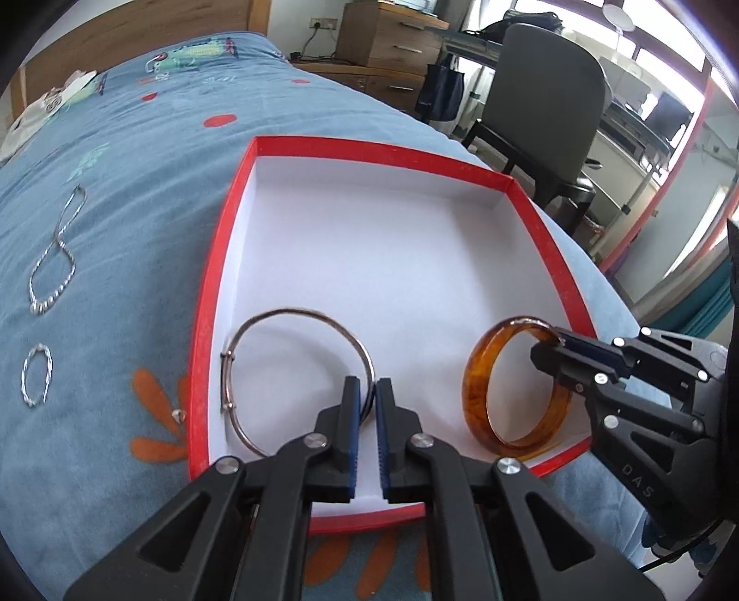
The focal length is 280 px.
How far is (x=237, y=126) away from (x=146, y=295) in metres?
0.24

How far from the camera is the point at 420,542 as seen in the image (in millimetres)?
89

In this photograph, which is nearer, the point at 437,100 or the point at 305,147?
the point at 305,147

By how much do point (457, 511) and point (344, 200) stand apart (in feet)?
0.60

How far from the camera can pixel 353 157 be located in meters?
0.18

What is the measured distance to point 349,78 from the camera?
109.8cm

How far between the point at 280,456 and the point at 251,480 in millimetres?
12

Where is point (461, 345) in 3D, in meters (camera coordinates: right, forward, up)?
(0.051, 0.146, -0.018)

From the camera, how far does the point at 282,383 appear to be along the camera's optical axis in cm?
11.8

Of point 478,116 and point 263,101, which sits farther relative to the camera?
point 478,116

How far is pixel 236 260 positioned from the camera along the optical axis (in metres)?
0.14

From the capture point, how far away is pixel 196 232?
6.00 inches

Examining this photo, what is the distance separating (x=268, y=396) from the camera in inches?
4.45

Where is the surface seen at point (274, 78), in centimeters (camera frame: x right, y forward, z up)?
(-20.2, 44.3, 51.2)

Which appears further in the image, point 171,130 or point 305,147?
point 171,130

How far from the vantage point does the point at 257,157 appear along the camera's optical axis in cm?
16.4

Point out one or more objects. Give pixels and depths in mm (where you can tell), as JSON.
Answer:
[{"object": "amber bangle", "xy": [481, 370]}, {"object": "small twisted silver ring", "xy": [36, 377]}, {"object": "red box", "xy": [541, 233], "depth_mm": 172}, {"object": "silver chain", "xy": [60, 250]}, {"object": "thin silver bangle", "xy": [296, 319]}]

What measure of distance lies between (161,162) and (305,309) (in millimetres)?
227
